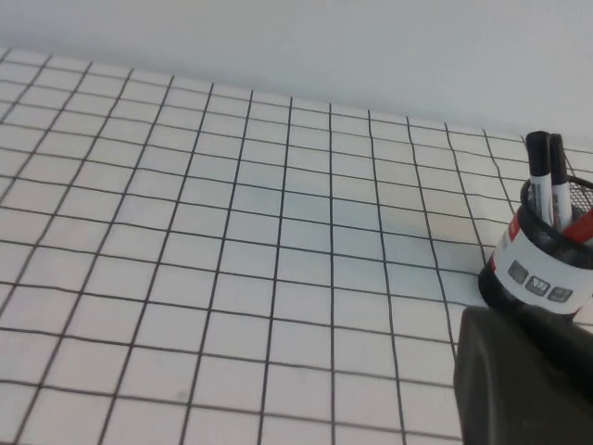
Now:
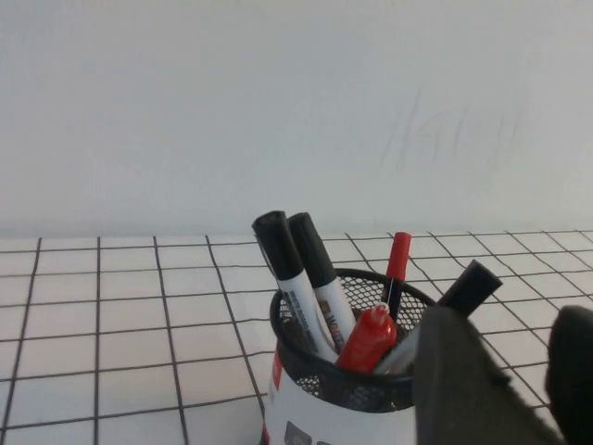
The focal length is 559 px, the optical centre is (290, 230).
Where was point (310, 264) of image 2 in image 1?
[554, 169]
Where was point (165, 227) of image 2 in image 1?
[416, 111]
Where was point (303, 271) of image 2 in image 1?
[549, 173]
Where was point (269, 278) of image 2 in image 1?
[491, 167]
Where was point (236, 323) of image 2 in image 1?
[466, 194]
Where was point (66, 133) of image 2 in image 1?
[369, 30]
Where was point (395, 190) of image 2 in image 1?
out of view
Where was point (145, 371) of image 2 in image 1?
[407, 212]
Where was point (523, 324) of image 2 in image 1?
out of view
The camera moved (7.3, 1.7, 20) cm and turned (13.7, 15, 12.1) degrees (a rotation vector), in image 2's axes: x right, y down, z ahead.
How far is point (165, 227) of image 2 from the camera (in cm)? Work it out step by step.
Match in image 1: (416, 111)
Lens distortion: small
Corrected for the turn = (416, 111) rotated by (-13.7, -15, -12.1) degrees = (254, 240)
Parallax in x = 254 - 165 = 89 px
Pixels from centre = 254 - 290 = -36 px
Depth = (focal length * move right - pixels from centre * move ahead) / parallax = (559 * 7.3 - (-36) * 20) / 89 = (4080.7 - (-720)) / 89 = 4800.7 / 89 = 53.9 cm
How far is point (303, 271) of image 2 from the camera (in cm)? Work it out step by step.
Match in image 1: (549, 173)
Lens distortion: small
Corrected for the turn = (549, 173) rotated by (-13.7, -15, -12.1) degrees = (384, 272)
Parallax in x = 384 - 303 = 81 px
Pixels from centre = 384 - 290 = 94 px
Depth = (focal length * move right - pixels from centre * move ahead) / parallax = (559 * 7.3 - 94 * 20) / 81 = (4080.7 - 1880) / 81 = 2200.7 / 81 = 27.2 cm
